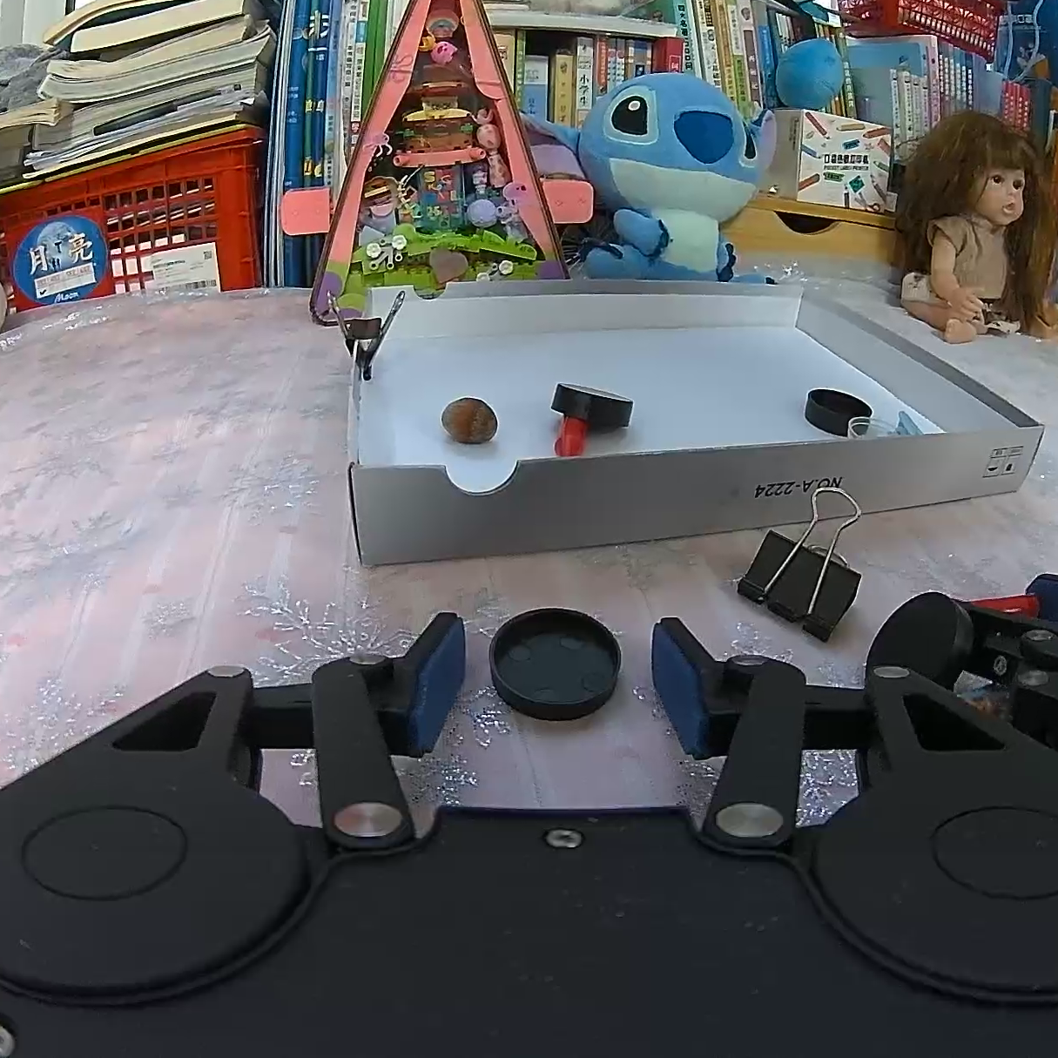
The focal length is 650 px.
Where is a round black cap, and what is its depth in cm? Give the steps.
Pixel: (554, 662)
Edge pixels: (489, 664), (621, 664)
Size in pixels = 621 - 489 = 132 px
Real size ~ 3.4 cm
Depth = focal length * real size / size in pixels = 650 * 3.4 / 132 = 16.7 cm
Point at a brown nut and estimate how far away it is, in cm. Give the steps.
Pixel: (468, 421)
Edge pixels: (441, 421), (497, 421)
Size in pixels = 497 - 441 = 56 px
Real size ~ 2.3 cm
Depth = focal length * real size / size in pixels = 650 * 2.3 / 56 = 26.7 cm
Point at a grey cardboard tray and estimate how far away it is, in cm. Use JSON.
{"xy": [699, 495], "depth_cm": 20.8}
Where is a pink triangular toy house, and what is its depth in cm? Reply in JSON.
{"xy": [442, 160], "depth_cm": 40.5}
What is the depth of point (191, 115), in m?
0.38
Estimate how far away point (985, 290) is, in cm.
53.4
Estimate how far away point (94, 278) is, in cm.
43.3
